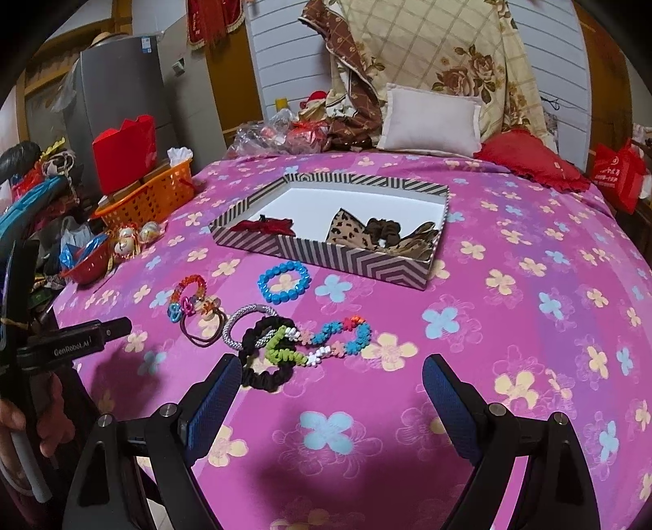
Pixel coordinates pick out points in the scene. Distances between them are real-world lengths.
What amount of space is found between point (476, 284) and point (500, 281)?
0.03 m

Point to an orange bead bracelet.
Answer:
(189,299)

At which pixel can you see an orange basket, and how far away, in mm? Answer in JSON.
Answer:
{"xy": [148, 199], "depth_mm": 493}

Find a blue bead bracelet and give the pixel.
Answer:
(283, 282)

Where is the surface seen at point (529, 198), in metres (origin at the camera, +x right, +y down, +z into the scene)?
(0.448, -0.202, 0.399)

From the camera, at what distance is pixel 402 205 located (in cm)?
38.9

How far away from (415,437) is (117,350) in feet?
1.15

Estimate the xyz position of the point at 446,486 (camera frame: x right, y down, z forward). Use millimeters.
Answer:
(78, 129, 113)

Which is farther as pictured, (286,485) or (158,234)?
(158,234)

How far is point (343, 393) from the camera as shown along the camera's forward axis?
0.18 meters

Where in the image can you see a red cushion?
[529, 160]

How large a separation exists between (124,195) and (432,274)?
66.5 cm

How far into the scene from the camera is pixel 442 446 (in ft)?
0.45

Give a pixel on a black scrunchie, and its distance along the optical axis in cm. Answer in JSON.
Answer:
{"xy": [265, 358], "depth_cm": 21.3}

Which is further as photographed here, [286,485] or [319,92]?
[319,92]

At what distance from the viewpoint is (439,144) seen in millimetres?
755

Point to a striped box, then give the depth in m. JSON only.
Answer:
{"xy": [351, 261], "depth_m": 0.266}

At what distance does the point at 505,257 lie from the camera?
0.27 meters

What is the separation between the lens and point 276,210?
438 mm

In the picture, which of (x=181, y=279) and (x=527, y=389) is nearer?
(x=527, y=389)

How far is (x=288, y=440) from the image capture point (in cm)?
15.7

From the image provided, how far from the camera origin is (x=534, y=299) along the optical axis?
21.2cm

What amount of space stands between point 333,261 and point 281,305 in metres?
0.08
